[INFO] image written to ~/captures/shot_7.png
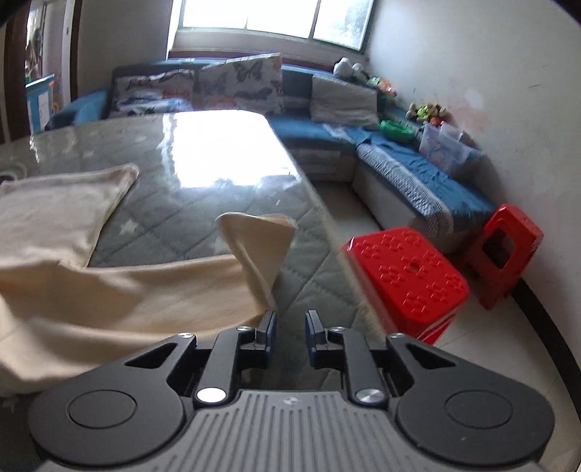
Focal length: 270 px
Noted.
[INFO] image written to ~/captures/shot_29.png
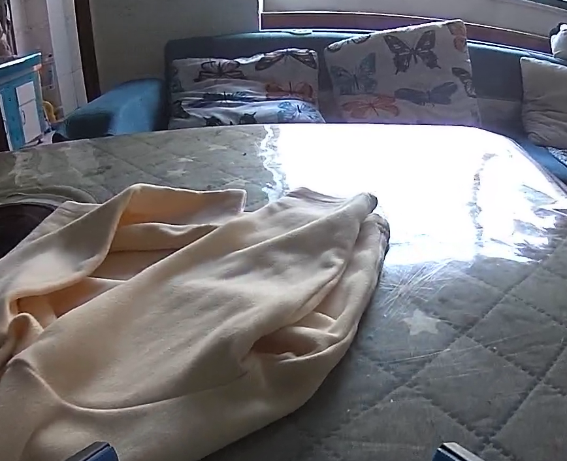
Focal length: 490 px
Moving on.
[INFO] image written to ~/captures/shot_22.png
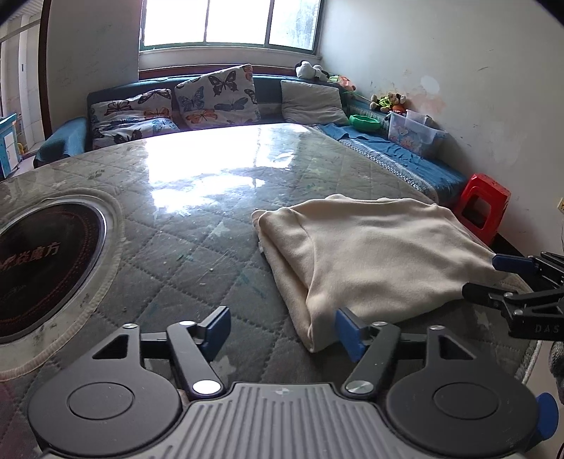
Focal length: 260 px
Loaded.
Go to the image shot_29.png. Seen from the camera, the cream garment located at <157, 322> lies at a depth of 0.23m.
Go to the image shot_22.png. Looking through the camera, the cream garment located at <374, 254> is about 0.23m away.
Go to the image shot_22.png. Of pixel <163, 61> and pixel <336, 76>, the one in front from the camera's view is pixel <163, 61>.
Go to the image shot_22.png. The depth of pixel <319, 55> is 2.55m.
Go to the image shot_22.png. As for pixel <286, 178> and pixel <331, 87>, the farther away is pixel <331, 87>.
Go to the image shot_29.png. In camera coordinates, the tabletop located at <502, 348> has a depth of 0.24m.
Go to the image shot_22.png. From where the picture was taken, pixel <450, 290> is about 0.21m away.
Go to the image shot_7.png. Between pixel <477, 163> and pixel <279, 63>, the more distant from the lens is pixel <279, 63>.
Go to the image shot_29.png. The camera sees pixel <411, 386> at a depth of 0.22m.
